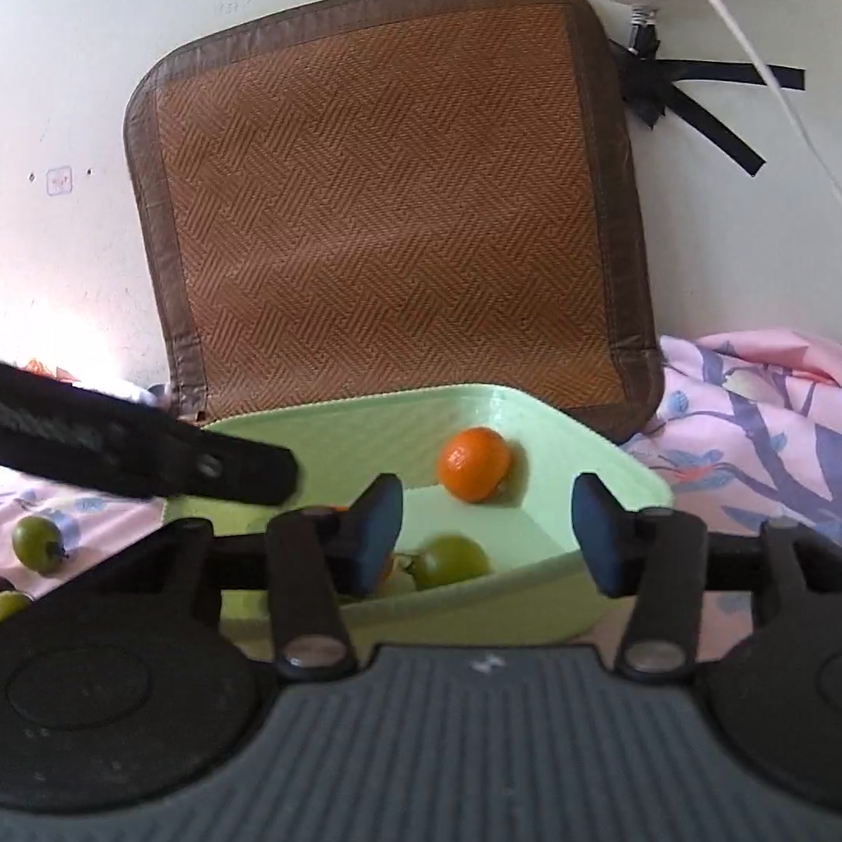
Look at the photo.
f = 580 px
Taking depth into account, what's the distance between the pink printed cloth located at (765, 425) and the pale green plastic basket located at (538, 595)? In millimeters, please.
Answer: 250 mm.
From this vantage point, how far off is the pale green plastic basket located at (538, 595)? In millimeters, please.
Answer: 156 mm.
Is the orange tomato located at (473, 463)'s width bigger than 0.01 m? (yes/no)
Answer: Yes.
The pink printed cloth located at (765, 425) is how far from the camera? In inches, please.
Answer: 13.4 in.
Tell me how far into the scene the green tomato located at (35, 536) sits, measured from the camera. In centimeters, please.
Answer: 20.3 cm.
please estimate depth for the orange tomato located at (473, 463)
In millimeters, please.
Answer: 271 mm.
